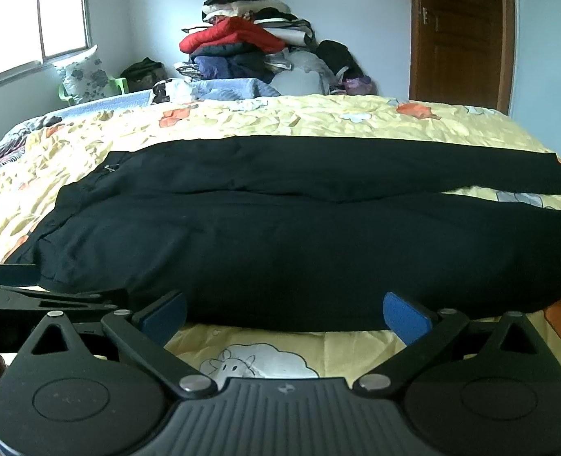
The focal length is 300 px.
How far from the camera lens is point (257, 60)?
176.0cm

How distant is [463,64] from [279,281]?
2552mm

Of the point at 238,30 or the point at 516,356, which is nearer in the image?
the point at 516,356

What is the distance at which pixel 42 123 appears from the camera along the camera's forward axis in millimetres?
982

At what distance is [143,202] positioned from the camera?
0.339 meters

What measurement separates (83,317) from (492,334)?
151mm

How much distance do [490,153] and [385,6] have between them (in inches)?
87.44

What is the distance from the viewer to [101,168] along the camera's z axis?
1.456 feet

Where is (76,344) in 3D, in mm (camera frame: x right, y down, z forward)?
(-53, 30, 62)

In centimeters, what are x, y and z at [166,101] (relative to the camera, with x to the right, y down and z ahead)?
(-41.3, -45.4, 97.9)

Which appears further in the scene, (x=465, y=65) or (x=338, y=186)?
(x=465, y=65)

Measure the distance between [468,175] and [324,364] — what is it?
30.3 centimetres

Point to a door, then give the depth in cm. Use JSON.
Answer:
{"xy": [457, 25], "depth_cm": 168.2}

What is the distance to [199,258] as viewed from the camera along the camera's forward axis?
25.8cm

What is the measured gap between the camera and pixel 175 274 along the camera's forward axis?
24.2 cm

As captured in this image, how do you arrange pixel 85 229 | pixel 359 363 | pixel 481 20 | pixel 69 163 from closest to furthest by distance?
pixel 359 363 < pixel 85 229 < pixel 69 163 < pixel 481 20

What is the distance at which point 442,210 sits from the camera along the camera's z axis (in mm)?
280

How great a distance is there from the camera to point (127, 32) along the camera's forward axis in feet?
7.680
